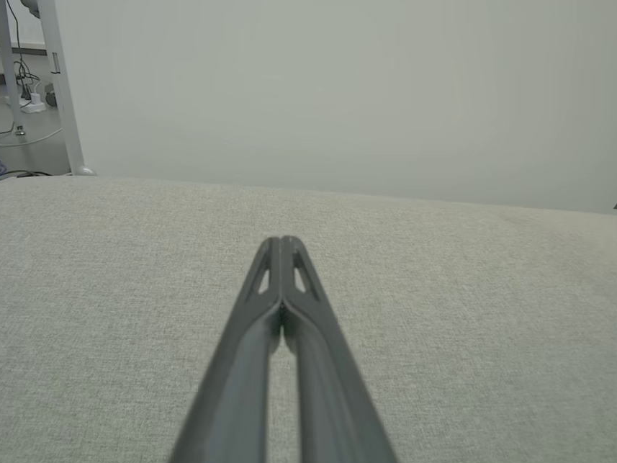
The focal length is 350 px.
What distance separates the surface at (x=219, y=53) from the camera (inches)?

It's 22.1 inches away.

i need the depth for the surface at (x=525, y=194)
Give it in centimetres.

It's 78.6 centimetres away.

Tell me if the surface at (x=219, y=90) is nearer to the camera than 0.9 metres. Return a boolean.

true

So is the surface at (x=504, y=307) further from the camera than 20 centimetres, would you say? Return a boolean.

true

